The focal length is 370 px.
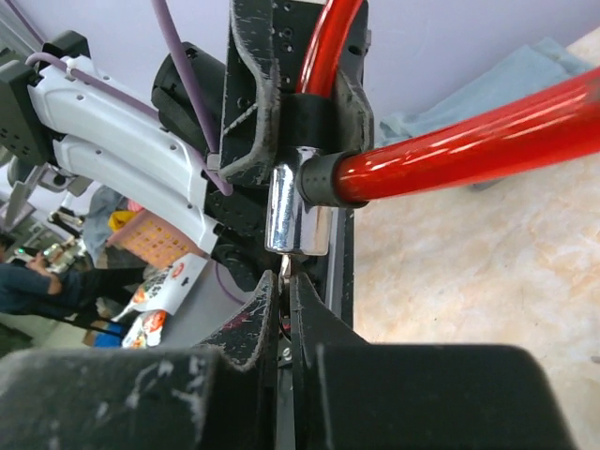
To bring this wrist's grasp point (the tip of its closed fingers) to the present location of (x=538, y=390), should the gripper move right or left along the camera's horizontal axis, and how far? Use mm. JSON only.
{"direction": "right", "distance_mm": 25}

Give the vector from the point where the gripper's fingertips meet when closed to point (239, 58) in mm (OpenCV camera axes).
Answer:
(-26, -105, 33)

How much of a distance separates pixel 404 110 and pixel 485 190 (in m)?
0.272

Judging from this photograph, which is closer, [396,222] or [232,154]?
[232,154]

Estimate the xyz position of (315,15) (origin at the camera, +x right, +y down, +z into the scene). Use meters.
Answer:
(0.008, -0.112, 0.193)

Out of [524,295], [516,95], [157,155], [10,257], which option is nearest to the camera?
[524,295]

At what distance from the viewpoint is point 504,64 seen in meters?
0.500

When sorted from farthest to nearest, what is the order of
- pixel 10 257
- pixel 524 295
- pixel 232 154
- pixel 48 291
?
1. pixel 10 257
2. pixel 48 291
3. pixel 524 295
4. pixel 232 154

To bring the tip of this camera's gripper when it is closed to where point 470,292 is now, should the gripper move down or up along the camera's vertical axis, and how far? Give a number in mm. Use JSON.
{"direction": "down", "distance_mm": 36}

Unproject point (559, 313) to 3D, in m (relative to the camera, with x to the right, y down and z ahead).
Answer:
(0.187, 0.062, 0.262)

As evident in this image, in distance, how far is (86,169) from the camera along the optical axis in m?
0.397

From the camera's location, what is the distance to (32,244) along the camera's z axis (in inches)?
121.44

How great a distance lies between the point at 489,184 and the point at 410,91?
10.48 inches

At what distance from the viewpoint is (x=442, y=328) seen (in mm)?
319

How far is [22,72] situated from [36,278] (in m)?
2.539

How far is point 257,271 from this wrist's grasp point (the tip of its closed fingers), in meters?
0.259

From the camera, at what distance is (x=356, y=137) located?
0.380 feet

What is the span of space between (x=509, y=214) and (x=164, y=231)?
0.668 meters

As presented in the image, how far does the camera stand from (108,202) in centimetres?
82.3

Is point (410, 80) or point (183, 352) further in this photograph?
point (410, 80)

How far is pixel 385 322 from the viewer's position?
36.7cm

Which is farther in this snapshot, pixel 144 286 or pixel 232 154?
pixel 144 286

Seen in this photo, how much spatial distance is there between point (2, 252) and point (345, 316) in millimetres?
3500

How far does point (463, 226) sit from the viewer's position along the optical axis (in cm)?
38.4

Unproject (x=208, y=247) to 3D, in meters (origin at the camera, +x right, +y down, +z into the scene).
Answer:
(-0.102, 0.022, 0.411)

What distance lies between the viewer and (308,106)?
4.86 inches

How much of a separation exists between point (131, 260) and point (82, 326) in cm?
206.4
